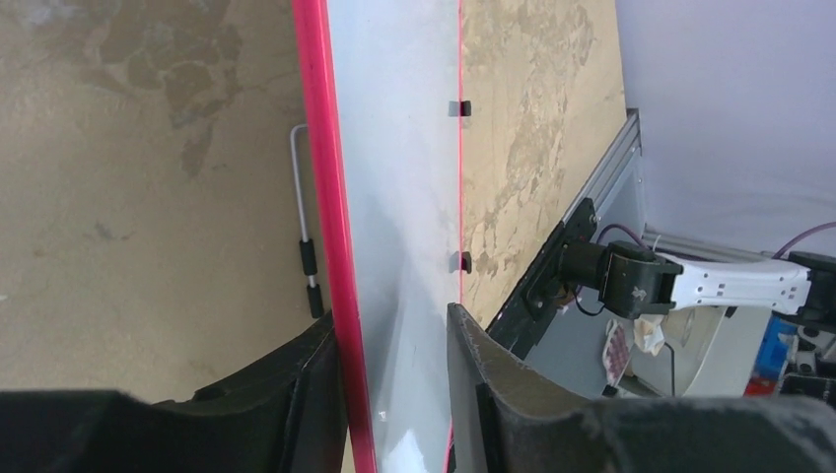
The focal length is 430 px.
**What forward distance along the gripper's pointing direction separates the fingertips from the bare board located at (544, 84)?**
Approximately 0.391 m.

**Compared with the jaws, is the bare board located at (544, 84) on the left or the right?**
Right!

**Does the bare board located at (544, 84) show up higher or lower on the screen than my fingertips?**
Higher.

